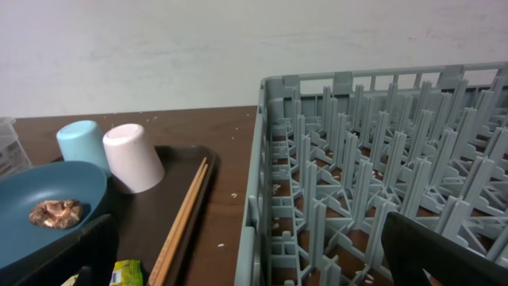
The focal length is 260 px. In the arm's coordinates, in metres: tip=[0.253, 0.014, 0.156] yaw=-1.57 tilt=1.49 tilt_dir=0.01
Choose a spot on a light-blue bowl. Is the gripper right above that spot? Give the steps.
Light-blue bowl: pixel (60, 179)
Going straight down, the gripper lands: below the picture
Gap right in the picture ≈ -0.294 m
Gap up in the picture ≈ 0.226 m
Picture right, in the arm's axes = (cos(yaw), sin(yaw)) = (cos(-1.57), sin(-1.57)) = (0.001, -1.000)
Picture up, in the arm's axes = (-sin(yaw), cos(yaw)) = (1.000, 0.001)
Move = gap right × picture right + gap up × picture up = -0.294 × (0.001, -1.000) + 0.226 × (1.000, 0.001) = (0.226, 0.294) m
Goal = tip + move = (0.253, 0.014) + (0.226, 0.294) = (0.479, 0.308) m
Length of the move = √(0.226² + 0.294²) = 0.371 m
Lined up (within 0.02 m)? 0.371 ≥ 0.02, so no
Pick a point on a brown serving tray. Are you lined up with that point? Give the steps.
Brown serving tray: pixel (144, 210)
Going straight down, the gripper lands: below the picture
Gap right in the picture ≈ -0.164 m
Gap up in the picture ≈ 0.186 m
Picture right, in the arm's axes = (cos(yaw), sin(yaw)) = (cos(-1.57), sin(-1.57)) = (0.001, -1.000)
Picture up, in the arm's axes = (-sin(yaw), cos(yaw)) = (1.000, 0.001)
Move = gap right × picture right + gap up × picture up = -0.164 × (0.001, -1.000) + 0.186 × (1.000, 0.001) = (0.186, 0.164) m
Goal = tip + move = (0.253, 0.014) + (0.186, 0.164) = (0.439, 0.178) m
Length of the move = √(0.186² + 0.164²) = 0.248 m
Lined up (within 0.02 m)? 0.248 ≥ 0.02, so no
